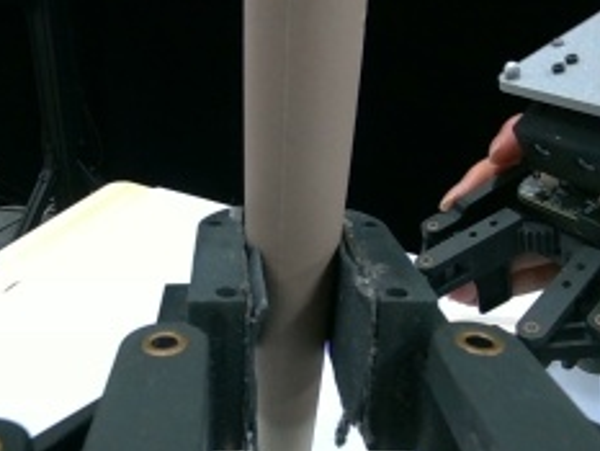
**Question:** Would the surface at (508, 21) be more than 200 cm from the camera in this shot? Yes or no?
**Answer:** No.

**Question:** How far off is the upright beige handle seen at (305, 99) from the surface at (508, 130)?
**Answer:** 20.8 cm.

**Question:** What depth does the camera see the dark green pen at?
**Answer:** I can't find the dark green pen in this picture.

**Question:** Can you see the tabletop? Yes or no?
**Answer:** Yes.

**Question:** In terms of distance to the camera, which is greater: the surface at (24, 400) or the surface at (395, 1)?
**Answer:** The surface at (395, 1).

